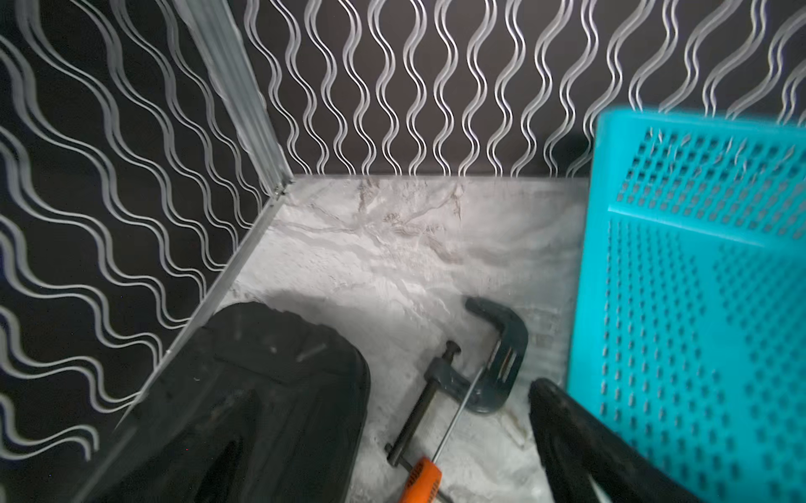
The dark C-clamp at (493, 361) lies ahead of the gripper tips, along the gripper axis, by 9.9 cm.
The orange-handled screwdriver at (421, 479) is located 12.0 cm from the end effector's fingertips.
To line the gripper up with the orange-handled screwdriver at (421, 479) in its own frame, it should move 1.5 cm right and 11.6 cm down.
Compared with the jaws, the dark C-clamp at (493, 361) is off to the right.
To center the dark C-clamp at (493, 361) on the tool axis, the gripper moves 7.8 cm right and 9.9 cm down.
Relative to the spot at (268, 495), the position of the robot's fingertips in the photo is higher.
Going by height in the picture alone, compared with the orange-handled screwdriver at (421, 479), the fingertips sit higher.
